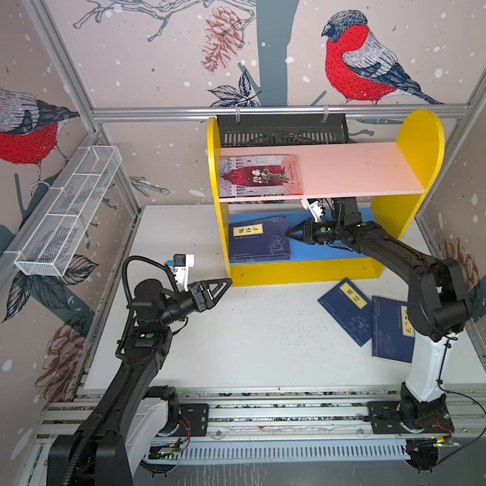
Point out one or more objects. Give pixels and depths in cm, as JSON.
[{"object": "red illustrated book", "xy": [267, 174], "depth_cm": 72.4}, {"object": "aluminium top crossbar", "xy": [429, 111], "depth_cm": 67.8}, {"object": "yellow shelf with coloured boards", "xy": [391, 182], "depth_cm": 72.1}, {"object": "black perforated tray", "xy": [312, 129], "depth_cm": 95.7}]
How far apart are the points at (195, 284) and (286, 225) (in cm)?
34.4
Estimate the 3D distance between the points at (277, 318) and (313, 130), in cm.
60.9
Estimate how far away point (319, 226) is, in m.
0.827
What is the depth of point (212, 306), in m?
0.677
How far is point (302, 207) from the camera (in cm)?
87.3
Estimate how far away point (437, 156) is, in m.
0.647
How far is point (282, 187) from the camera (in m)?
0.700
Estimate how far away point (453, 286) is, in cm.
53.5
